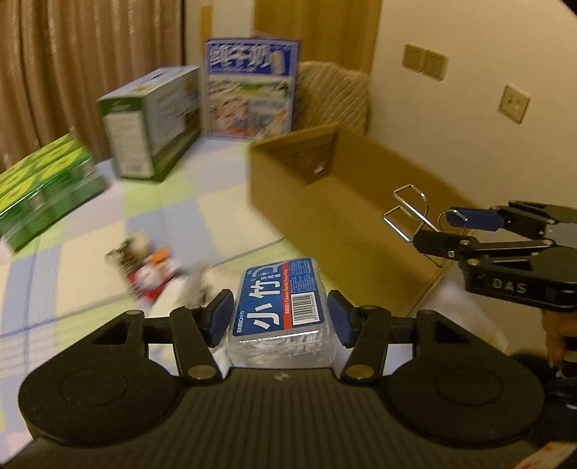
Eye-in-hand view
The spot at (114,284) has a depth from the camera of 348mm.
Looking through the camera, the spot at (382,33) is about 746mm away.
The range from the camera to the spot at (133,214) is 462mm.
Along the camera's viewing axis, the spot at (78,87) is 942mm out.
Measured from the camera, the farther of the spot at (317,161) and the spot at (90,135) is the spot at (90,135).
